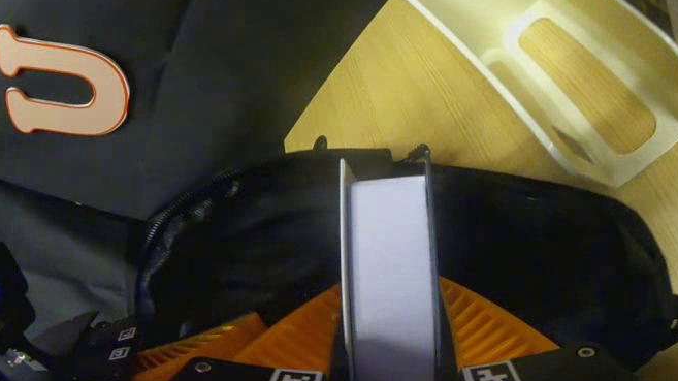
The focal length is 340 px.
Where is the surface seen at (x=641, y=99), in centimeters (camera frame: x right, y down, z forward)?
(23.9, -7.2, 17.1)

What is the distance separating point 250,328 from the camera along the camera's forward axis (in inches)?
4.70

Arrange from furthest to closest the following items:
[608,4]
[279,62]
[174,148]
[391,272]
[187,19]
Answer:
[174,148], [279,62], [187,19], [608,4], [391,272]

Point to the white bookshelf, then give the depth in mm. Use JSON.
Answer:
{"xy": [501, 41], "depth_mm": 273}

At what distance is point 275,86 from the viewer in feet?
1.94

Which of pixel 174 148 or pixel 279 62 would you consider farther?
pixel 174 148

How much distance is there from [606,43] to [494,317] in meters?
0.28

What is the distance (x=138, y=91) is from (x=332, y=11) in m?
0.37

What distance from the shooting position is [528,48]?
26.0 centimetres

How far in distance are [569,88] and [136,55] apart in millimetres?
579

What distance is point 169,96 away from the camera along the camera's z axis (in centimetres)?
52.1

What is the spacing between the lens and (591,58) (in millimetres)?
206

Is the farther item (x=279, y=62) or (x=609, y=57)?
(x=279, y=62)

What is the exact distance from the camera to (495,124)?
0.31 metres

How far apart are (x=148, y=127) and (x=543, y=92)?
2.162 feet

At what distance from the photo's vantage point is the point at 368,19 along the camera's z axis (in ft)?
1.65

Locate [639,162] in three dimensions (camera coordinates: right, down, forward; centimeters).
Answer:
(22.7, -1.3, 17.6)

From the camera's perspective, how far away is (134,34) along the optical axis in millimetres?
374
